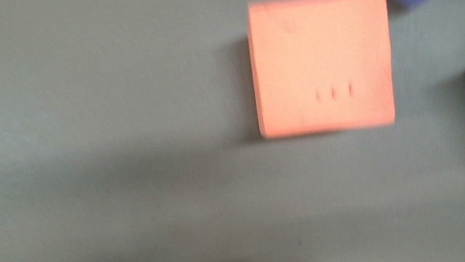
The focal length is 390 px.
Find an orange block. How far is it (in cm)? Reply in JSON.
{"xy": [319, 46], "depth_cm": 17.4}
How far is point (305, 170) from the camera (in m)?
0.238
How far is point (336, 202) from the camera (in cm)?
24.0
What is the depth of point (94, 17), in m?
0.229
